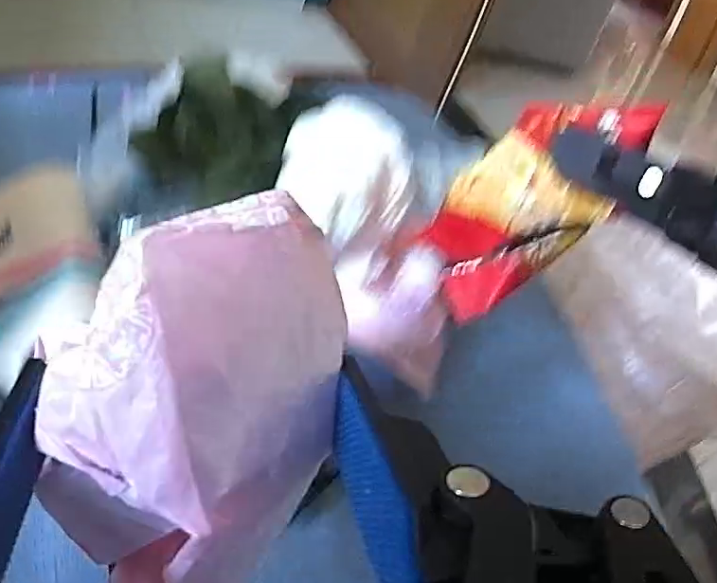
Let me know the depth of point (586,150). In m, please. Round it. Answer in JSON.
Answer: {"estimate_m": 0.18}
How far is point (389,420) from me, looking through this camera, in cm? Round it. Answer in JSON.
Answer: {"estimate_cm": 10}
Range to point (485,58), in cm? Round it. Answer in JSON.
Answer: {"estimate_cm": 179}
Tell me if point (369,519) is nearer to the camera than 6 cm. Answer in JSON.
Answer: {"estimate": false}
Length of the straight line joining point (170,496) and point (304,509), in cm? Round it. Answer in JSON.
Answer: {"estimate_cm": 14}
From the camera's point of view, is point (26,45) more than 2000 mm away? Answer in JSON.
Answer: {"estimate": false}
